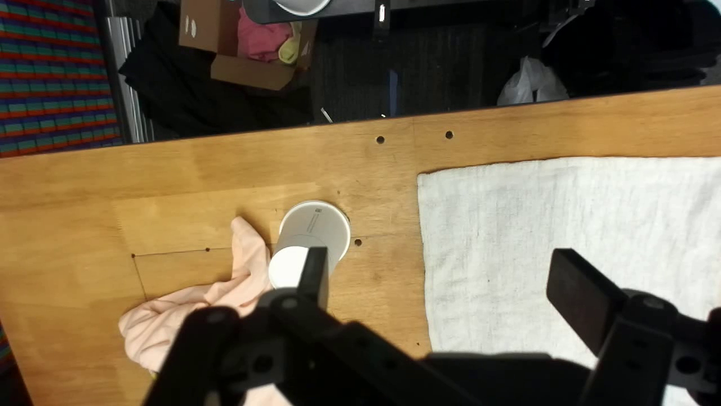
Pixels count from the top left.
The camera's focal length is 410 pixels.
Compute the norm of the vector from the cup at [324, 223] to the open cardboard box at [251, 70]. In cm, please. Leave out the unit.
87.1

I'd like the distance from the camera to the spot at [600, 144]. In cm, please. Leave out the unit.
47.6

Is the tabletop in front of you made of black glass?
No, the tabletop looks like light brown wood.

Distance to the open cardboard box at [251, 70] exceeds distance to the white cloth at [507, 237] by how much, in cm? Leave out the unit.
68.7

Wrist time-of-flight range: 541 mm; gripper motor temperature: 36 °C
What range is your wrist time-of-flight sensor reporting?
The wrist time-of-flight sensor reports 541 mm.

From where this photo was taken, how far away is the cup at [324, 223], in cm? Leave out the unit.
48.4

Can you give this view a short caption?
A robot gripper hovers over a table holding cloths and a cup.

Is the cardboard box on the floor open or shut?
It's open.

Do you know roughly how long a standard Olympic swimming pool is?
50 metres

